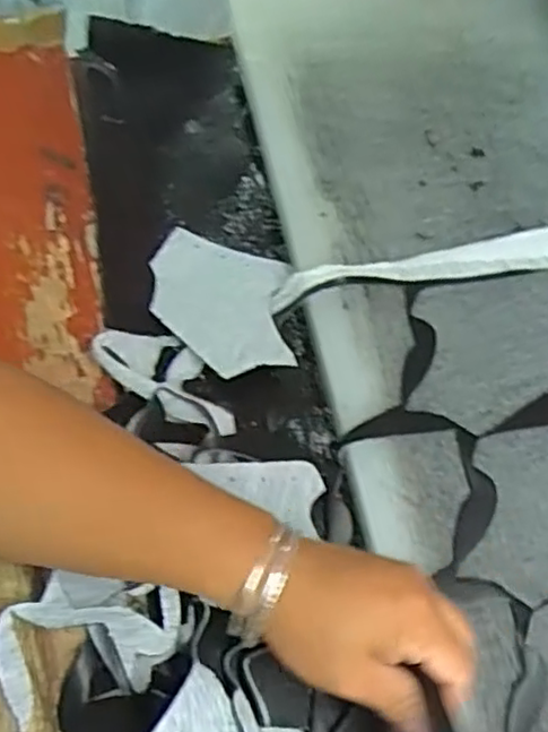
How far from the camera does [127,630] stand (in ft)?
1.263

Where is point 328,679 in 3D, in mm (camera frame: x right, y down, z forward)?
(26, 151, 338)

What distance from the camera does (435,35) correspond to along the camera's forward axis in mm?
619

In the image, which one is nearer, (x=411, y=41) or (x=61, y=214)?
(x=61, y=214)

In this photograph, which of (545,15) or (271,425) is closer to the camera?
(271,425)

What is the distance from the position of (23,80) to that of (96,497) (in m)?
0.388

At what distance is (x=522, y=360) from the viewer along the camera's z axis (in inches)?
18.96

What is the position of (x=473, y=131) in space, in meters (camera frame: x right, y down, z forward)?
(0.152, -0.175, 0.571)

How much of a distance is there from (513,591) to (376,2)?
466mm

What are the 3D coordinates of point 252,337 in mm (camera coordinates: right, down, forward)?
(-14, -18, 508)

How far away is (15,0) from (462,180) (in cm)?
94.0

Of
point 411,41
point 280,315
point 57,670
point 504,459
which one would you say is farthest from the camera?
point 411,41

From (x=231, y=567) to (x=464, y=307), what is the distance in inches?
10.11

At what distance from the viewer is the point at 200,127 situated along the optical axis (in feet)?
1.999

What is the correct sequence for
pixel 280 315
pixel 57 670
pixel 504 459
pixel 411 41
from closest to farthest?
1. pixel 57 670
2. pixel 504 459
3. pixel 280 315
4. pixel 411 41

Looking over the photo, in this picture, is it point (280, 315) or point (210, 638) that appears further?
point (280, 315)

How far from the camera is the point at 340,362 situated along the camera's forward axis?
1.593ft

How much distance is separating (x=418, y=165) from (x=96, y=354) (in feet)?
0.888

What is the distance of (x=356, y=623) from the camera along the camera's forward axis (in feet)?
1.086

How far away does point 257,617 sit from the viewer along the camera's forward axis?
344 millimetres

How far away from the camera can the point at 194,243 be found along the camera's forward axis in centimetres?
56.0

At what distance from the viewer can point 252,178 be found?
587 mm

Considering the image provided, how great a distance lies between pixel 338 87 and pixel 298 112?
3.9 centimetres
